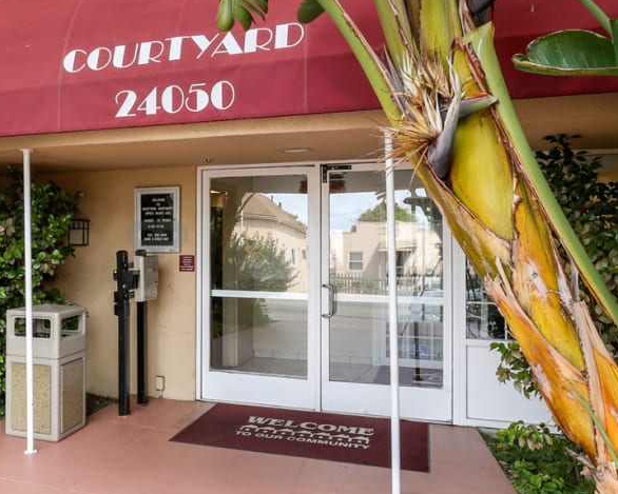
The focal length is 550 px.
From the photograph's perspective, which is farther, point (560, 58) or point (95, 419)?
point (95, 419)

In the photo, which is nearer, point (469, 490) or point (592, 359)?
point (592, 359)

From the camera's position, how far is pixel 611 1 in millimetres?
3176

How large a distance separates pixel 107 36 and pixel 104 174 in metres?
2.62

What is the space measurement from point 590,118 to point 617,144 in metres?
1.50

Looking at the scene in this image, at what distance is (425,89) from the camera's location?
6.81ft

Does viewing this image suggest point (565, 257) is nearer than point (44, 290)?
Yes

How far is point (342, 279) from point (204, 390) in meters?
2.04

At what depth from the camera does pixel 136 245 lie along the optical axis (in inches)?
252

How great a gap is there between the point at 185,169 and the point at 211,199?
0.47 m

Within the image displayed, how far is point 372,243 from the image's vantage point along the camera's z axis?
5890 mm

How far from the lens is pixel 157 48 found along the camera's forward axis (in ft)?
13.1

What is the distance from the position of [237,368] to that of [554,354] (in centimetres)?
476

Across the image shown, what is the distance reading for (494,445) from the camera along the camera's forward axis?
208 inches

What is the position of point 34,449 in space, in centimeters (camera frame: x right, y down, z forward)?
(-250, 181, 502)

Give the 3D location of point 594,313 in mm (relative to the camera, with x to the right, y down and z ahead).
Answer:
(1870, 420, 3770)

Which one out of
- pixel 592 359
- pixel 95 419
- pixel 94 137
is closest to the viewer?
pixel 592 359

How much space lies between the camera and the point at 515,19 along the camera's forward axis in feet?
10.9

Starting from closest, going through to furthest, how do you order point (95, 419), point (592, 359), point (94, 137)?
point (592, 359), point (94, 137), point (95, 419)

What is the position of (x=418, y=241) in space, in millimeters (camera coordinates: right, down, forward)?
(1133, -76, 5830)

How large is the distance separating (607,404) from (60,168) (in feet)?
19.6

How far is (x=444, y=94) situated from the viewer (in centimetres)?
206

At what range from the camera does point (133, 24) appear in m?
4.13
